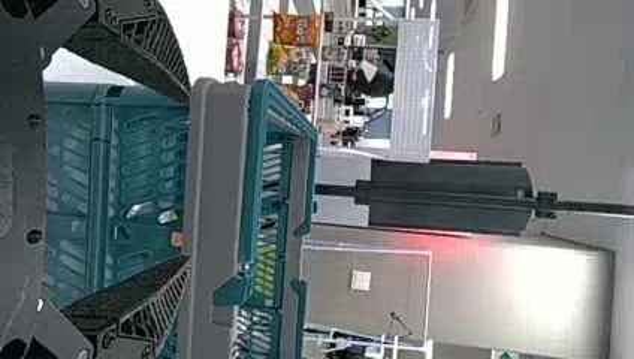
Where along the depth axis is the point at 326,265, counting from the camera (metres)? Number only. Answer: 2.257
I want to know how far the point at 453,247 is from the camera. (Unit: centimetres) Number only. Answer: 213.6
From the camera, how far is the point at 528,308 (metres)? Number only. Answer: 2.058
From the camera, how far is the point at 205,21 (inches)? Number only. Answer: 25.4
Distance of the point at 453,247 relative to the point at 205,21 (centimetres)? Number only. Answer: 202.2
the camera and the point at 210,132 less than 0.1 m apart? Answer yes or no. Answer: No
